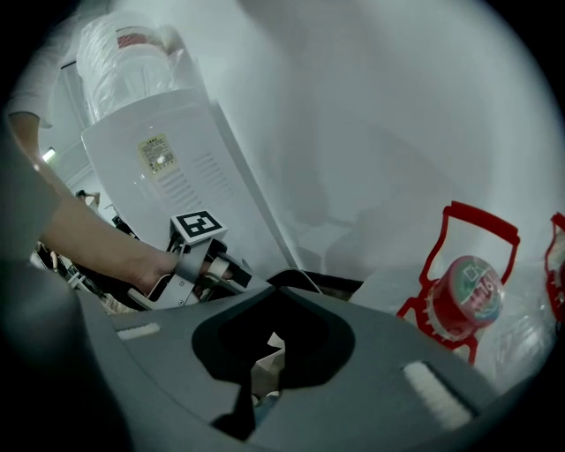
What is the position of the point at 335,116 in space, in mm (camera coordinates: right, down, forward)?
(84, -175, 174)

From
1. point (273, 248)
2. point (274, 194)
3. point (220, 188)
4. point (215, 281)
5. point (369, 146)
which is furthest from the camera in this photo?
point (273, 248)

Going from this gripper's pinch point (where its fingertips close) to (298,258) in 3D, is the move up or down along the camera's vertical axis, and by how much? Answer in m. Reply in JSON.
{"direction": "down", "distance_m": 0.084}

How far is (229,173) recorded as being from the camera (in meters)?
0.297

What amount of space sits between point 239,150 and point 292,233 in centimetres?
29.5

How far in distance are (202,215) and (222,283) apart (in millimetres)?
108

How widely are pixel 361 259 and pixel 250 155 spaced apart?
0.422 m

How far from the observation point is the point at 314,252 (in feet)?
1.484

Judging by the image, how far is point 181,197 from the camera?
222 millimetres

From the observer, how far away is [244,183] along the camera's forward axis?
333 mm

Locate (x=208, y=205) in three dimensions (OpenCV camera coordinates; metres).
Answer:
(-0.163, -0.042, 0.269)

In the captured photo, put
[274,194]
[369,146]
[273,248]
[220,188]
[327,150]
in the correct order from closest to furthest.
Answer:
[369,146] < [327,150] < [220,188] < [274,194] < [273,248]

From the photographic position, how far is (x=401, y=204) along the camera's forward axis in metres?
0.206

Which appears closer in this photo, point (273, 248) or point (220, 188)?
point (220, 188)

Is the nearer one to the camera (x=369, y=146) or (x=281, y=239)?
(x=369, y=146)

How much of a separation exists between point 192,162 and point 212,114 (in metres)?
0.132

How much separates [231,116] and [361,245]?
460 mm

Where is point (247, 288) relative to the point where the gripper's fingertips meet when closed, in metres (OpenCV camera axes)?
(-0.038, 0.028, 0.051)

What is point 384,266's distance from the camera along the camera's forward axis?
32.1 cm

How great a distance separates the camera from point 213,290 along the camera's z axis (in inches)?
6.32

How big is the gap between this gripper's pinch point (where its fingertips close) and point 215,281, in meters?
0.087

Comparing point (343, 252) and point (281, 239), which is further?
point (281, 239)

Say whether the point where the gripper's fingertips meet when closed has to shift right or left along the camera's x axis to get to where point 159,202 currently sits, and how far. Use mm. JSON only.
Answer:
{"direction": "left", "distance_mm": 219}

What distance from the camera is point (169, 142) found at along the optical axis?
0.183 m

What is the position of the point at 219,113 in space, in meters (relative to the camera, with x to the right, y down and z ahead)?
(-0.154, -0.269, 0.249)

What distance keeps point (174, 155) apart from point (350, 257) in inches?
19.91

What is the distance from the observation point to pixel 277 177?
32.1 centimetres
